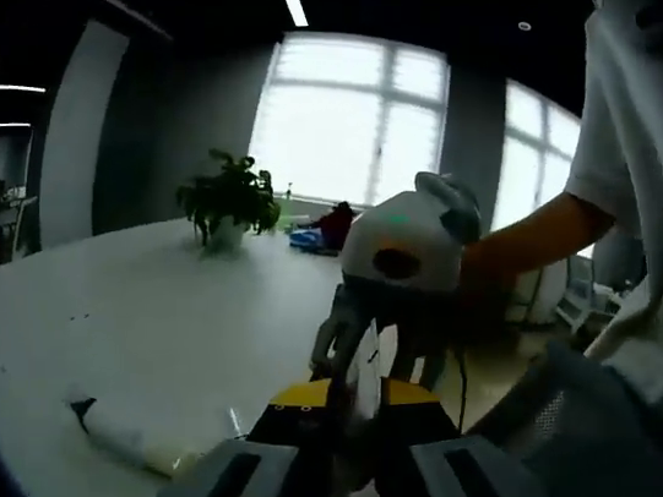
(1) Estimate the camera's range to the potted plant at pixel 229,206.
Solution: 0.81 m.
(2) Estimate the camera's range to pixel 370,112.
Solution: 2.16 m.
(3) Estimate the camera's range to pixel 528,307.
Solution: 2.04 m.
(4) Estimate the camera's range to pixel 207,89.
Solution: 2.14 m.
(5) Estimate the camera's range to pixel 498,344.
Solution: 1.86 m.
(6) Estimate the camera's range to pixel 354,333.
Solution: 0.16 m.
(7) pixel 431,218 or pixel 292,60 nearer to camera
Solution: Pixel 431,218.
